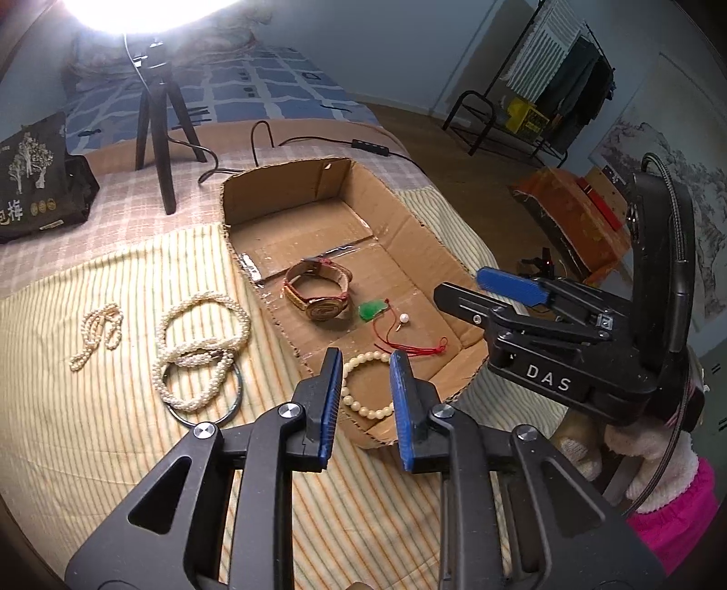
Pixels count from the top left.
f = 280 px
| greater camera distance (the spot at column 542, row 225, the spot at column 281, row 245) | the spot at column 542, row 225 |
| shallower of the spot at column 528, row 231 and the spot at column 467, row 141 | the spot at column 528, row 231 |
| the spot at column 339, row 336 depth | 0.24 meters |
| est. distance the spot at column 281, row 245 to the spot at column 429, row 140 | 1.52 meters |
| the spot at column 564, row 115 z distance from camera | 1.38 meters |
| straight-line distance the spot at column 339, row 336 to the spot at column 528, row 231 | 1.38 meters |
